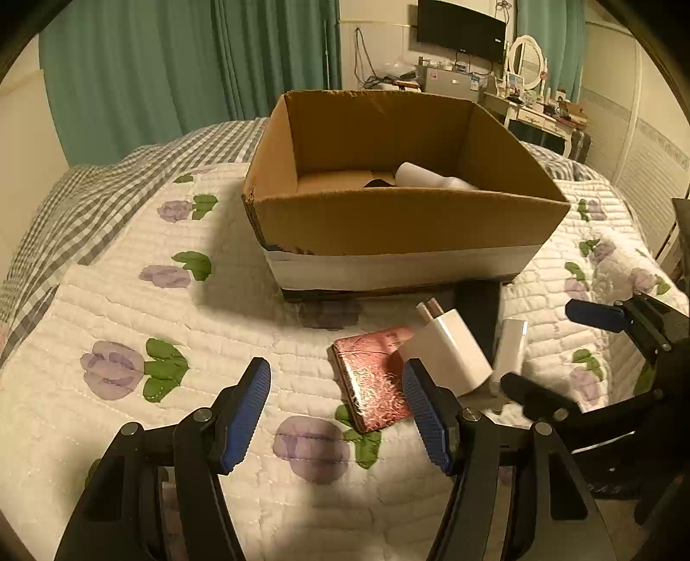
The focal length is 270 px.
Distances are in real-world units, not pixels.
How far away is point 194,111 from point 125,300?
170.1 centimetres

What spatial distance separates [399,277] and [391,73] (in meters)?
1.81

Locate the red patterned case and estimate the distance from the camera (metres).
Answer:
[373,380], 0.169 metres

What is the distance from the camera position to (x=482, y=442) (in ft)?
0.20

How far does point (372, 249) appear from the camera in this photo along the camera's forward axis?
15.2 centimetres

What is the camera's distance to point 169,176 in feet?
0.95

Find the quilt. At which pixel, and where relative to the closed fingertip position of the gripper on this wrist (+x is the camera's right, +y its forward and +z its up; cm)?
(130, 302), offset (-15.4, 2.6, 3.0)

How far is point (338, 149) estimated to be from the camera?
27.3 cm

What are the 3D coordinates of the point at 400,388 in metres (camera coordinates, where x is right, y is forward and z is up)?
(0.045, 0.170, -0.064)

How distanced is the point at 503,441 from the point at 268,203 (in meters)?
0.14

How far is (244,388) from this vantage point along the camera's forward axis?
0.09 m

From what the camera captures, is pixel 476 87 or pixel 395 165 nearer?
pixel 395 165

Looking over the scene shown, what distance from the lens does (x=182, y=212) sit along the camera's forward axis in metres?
0.25

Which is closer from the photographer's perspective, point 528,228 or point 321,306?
point 528,228

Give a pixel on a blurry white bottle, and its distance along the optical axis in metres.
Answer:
[427,177], 0.240 metres

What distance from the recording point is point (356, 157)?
28.3 cm

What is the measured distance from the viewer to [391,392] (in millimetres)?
168

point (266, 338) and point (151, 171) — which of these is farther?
point (151, 171)

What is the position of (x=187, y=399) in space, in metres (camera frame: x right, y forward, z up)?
(-0.087, 0.131, -0.061)

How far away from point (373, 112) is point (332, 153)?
6.9cm

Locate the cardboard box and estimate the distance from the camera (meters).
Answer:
[401, 225], 0.137 meters
